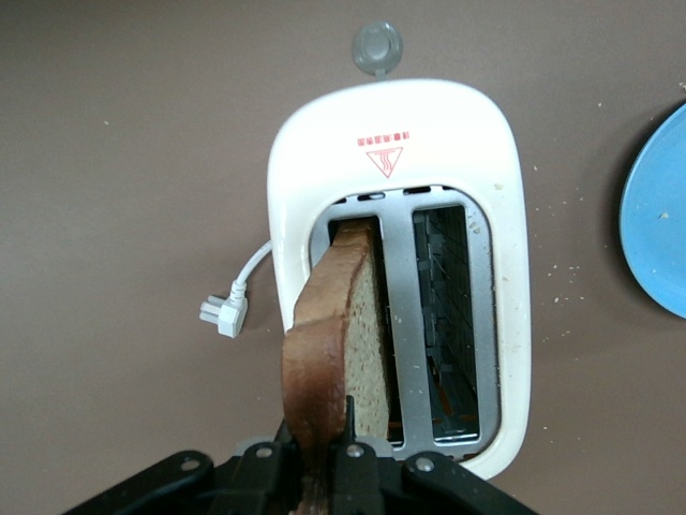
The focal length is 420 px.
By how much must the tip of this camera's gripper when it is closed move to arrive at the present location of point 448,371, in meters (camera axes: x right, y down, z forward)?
(0.067, -0.001, 0.067)

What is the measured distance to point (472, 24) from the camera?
325 mm

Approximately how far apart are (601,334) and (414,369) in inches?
9.75

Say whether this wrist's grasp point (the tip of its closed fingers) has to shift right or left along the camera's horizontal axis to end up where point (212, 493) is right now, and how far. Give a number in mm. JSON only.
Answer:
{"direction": "left", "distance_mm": 25}

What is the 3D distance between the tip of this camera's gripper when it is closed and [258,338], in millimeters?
235

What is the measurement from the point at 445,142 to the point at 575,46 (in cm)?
22.3

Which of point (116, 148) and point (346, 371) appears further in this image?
point (116, 148)

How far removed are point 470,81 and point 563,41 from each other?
0.077 m

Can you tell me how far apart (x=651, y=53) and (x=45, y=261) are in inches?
21.46

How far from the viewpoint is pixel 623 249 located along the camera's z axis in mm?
329

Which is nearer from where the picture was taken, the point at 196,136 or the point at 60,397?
the point at 196,136

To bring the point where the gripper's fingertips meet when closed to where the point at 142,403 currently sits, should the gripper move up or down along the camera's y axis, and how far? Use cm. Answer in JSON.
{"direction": "down", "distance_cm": 7.8}

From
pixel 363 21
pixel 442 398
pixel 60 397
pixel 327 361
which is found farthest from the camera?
pixel 60 397

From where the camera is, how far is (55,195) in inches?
14.48

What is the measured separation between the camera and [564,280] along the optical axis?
0.363 m

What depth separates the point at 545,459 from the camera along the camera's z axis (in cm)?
40.1

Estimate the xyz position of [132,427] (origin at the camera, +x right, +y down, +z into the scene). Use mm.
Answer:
(-215, 166, 414)

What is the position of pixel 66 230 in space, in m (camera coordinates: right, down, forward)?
(-0.254, -0.029, 0.374)

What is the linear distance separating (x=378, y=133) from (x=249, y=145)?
7.60 inches

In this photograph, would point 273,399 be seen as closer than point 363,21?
No

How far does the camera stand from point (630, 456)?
395 mm

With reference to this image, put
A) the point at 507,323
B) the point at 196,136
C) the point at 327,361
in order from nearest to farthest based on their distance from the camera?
the point at 327,361 → the point at 507,323 → the point at 196,136

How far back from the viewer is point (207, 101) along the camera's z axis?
0.345 meters

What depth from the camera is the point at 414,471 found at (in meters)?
0.107

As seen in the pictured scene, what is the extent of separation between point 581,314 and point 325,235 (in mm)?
281

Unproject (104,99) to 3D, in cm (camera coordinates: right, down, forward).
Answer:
(-20.5, -13.8, 34.8)

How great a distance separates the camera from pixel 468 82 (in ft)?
1.095
